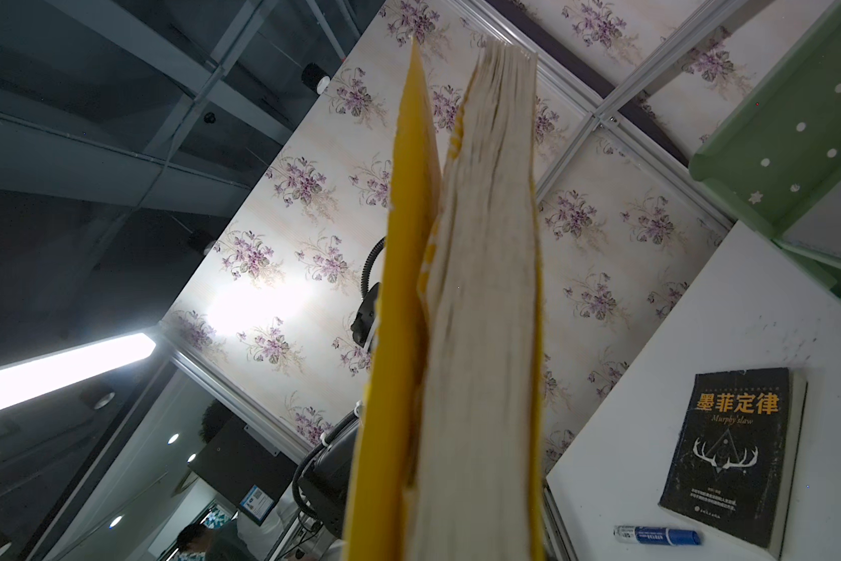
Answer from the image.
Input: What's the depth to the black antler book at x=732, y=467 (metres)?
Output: 0.442 metres
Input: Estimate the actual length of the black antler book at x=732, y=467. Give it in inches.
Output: 8.3 inches
